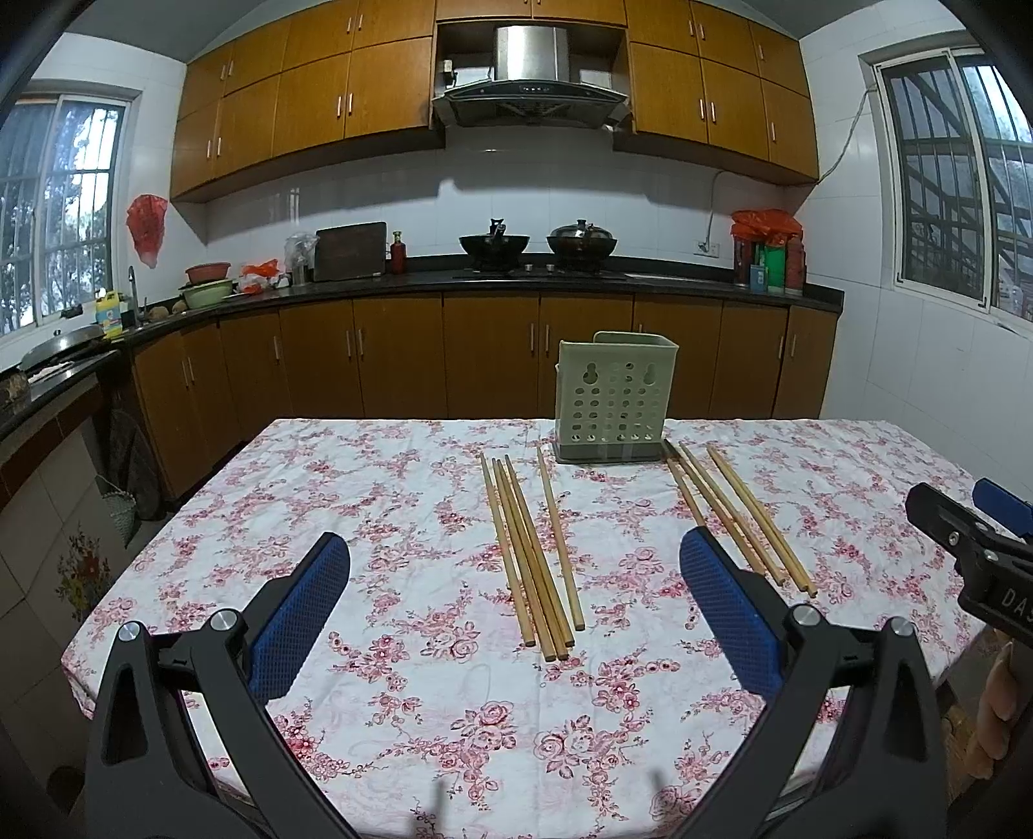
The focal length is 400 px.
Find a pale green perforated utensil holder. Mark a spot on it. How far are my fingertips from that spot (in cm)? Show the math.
Where the fingertips would meet: pixel (514, 522), depth ≈ 13.1 cm
Pale green perforated utensil holder: pixel (612, 395), depth ≈ 43.7 cm
Forward = object depth - fingertip depth = 43.7 - 13.1 = 30.6 cm
Right of the fingertips ≈ 10.9 cm
Down from the fingertips ≈ -6.1 cm
Total distance = sqrt(forward^2 + right^2 + down^2) = sqrt(30.6^2 + 10.9^2 + (-6.1)^2) = 33.1 cm
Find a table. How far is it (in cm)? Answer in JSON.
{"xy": [401, 743], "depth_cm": 16.4}
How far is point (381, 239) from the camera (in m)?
1.885
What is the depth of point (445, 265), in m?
1.980
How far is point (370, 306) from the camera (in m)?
1.508
